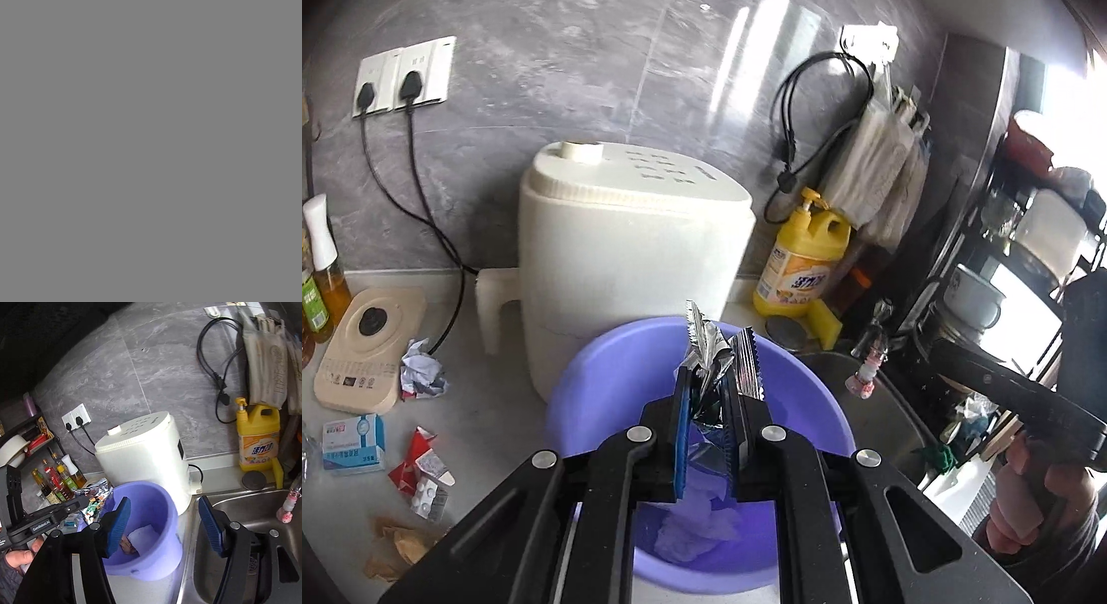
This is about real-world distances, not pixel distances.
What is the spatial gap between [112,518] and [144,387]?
1.401 feet

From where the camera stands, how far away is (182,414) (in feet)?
1.451

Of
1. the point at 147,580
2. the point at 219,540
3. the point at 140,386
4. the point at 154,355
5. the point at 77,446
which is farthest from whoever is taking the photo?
the point at 77,446

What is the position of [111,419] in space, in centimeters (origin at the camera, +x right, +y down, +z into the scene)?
(-15.5, -12.8, 52.8)

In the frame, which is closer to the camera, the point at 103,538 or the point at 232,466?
the point at 103,538

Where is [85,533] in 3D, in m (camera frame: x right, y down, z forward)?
(-0.041, 0.048, 0.071)

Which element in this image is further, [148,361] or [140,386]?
[140,386]

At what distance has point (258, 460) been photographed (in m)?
0.347

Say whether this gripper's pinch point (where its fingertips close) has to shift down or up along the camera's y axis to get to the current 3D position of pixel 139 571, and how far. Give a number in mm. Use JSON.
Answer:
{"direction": "down", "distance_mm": 111}

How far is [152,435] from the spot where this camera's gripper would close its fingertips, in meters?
0.164

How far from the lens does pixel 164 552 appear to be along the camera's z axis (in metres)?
0.156

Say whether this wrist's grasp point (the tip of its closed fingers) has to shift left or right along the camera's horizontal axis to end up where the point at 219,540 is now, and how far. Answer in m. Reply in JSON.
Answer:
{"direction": "right", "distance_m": 0.026}

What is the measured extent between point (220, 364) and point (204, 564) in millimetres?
582

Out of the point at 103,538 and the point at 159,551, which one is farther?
the point at 159,551

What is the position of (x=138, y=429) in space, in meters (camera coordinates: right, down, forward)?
(-0.027, -0.051, 0.309)

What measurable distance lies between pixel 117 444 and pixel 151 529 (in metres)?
0.222

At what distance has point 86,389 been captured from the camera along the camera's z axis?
487 millimetres

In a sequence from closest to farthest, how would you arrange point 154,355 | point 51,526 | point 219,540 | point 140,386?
point 219,540 → point 51,526 → point 154,355 → point 140,386

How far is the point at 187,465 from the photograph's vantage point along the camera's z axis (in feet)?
1.271

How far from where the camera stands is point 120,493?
305 millimetres

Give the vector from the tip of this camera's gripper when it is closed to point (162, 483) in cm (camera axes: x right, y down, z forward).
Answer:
(1.2, 2.2, 18.1)

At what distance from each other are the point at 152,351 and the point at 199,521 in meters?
0.510

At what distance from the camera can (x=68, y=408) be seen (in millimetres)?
556

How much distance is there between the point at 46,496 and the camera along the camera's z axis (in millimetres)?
589

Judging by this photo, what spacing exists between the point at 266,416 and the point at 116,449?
398 mm

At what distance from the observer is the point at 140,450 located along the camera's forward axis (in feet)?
0.910

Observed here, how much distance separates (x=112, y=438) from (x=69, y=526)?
0.428 meters
